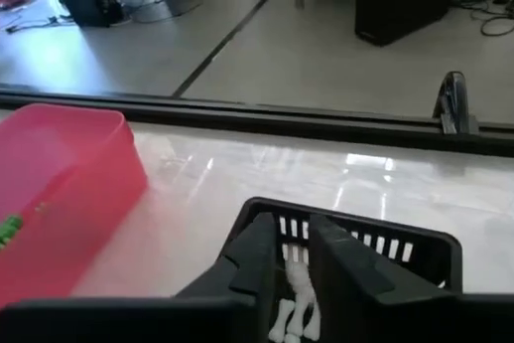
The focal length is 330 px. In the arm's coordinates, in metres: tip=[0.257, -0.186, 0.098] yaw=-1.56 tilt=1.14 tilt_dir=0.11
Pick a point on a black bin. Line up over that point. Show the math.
Black bin: pixel (398, 244)
Spot straight below the gripper: (322, 341)
Gap right in the picture ≈ 0.048 m
Gap up in the picture ≈ 0.035 m
Picture right, in the arm's axes = (cos(yaw), sin(yaw)) = (cos(-1.56), sin(-1.56)) = (0.011, -1.000)
Picture up, in the arm's axes = (-sin(yaw), cos(yaw)) = (1.000, 0.011)
Move = gap right × picture right + gap up × picture up = 0.048 × (0.011, -1.000) + 0.035 × (1.000, 0.011) = (0.036, -0.048) m
Goal = tip + move = (0.257, -0.186) + (0.036, -0.048) = (0.293, -0.234) m
Distance to move = √(0.036² + (-0.048)²) = 0.060 m
Lined up before the move (within 0.02 m)? 0.060 ≥ 0.02, so no
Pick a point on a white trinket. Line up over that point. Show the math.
White trinket: pixel (296, 278)
Spot straight below the gripper: (322, 341)
Gap right in the picture ≈ -0.012 m
Gap up in the picture ≈ 0.035 m
Picture right, in the arm's axes = (cos(yaw), sin(yaw)) = (cos(-1.56), sin(-1.56)) = (0.011, -1.000)
Picture up, in the arm's axes = (-sin(yaw), cos(yaw)) = (1.000, 0.011)
Move = gap right × picture right + gap up × picture up = -0.012 × (0.011, -1.000) + 0.035 × (1.000, 0.011) = (0.035, 0.012) m
Goal = tip + move = (0.257, -0.186) + (0.035, 0.012) = (0.292, -0.174) m
Distance to move = √(0.035² + 0.012²) = 0.037 m
Lined up before the move (within 0.02 m)? 0.037 ≥ 0.02, so no
